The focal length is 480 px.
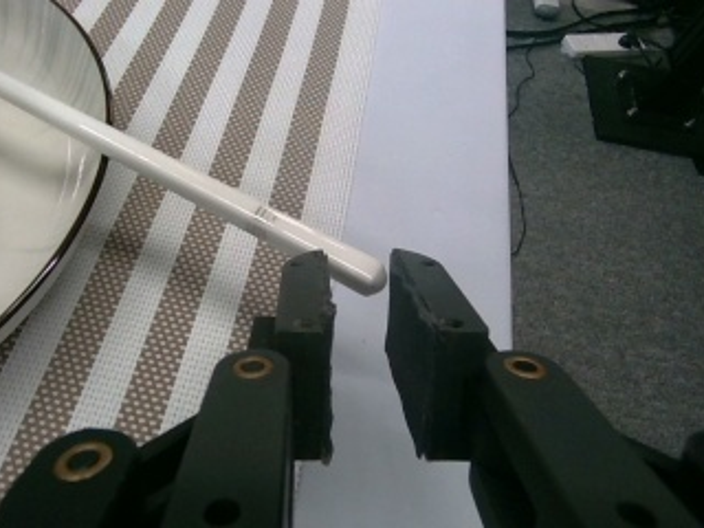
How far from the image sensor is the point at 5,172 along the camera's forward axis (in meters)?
0.139

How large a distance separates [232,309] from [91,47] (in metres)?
0.090

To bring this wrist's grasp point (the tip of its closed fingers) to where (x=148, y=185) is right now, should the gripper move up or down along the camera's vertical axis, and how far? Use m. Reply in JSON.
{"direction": "up", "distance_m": 0.032}

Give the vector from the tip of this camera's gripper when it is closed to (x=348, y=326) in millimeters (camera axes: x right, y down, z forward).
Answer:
(-1, 12, 28)

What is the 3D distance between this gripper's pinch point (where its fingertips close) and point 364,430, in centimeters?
4.0

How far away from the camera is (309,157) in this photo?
0.170 meters

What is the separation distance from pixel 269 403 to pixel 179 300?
0.084 meters

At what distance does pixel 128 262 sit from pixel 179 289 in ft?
0.060

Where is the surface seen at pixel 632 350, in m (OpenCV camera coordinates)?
(0.502, 0.156, 0.894)

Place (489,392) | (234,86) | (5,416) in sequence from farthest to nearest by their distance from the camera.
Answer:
(234,86) → (5,416) → (489,392)

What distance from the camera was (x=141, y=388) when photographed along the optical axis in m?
0.122

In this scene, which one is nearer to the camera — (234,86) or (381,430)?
(381,430)

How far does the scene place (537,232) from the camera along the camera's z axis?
0.998 m

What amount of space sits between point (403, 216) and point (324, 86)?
2.62 inches

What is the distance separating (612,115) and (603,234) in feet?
1.124

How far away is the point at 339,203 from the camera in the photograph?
0.162 metres

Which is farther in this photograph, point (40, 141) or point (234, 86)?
point (234, 86)

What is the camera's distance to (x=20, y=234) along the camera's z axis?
130 mm

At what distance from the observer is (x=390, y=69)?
201mm

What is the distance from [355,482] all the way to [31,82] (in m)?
0.163

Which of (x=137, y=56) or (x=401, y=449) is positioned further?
(x=137, y=56)

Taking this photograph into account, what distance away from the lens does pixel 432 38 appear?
215 mm

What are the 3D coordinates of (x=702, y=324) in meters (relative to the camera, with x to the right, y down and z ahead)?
(0.655, 0.113, 0.942)

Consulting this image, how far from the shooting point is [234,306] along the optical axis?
13.8 centimetres

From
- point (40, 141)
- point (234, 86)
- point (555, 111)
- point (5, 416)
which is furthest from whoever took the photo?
point (555, 111)

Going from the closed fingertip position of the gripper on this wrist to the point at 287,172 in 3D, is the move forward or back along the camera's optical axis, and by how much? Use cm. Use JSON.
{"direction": "forward", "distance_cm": 5.2}

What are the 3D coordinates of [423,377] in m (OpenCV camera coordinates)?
(0.012, 0.019, 0.080)
